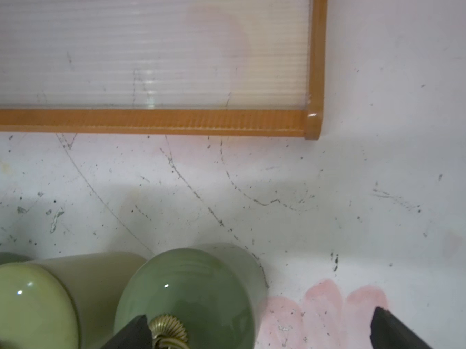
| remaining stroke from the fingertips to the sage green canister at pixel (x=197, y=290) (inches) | 0.7 |
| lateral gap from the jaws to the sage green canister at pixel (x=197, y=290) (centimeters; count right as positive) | -3.0 |
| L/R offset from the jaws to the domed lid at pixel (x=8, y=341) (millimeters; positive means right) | -119 |
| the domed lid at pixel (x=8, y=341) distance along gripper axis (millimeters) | 5 |
